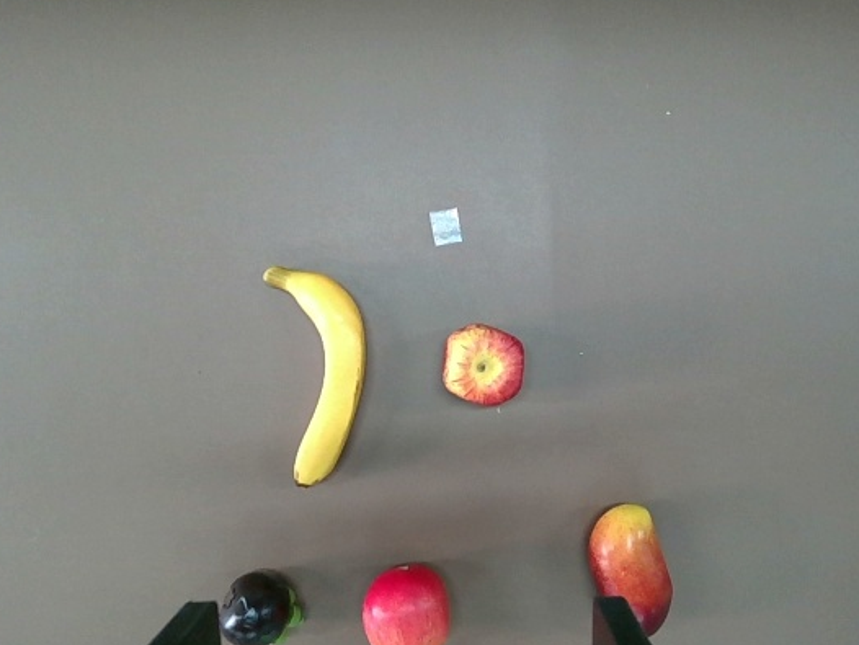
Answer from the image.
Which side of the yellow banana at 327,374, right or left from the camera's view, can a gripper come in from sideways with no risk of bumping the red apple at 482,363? left
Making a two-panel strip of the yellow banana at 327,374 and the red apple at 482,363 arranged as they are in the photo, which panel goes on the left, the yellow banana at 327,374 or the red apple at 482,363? the yellow banana
